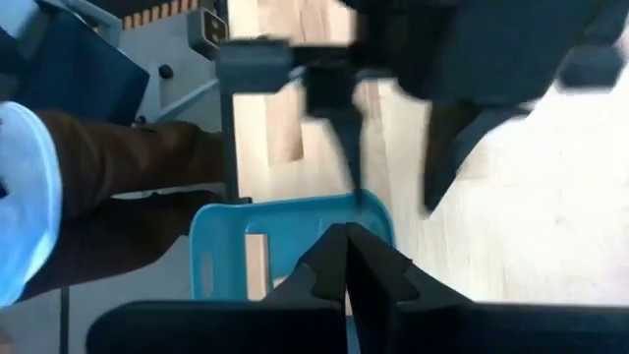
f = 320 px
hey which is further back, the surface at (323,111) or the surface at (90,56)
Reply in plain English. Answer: The surface at (90,56) is the more distant one.
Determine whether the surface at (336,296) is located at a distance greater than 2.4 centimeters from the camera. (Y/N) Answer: Y
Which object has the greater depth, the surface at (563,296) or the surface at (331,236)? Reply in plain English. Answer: The surface at (563,296) sits farther back.
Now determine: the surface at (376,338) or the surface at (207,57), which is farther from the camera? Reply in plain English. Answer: The surface at (207,57) is farther.
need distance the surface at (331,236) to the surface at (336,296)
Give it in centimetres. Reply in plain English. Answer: About 3.2 centimeters, straight-line.
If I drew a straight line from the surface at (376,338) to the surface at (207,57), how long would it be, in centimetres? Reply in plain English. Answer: 40.9 centimeters or so.
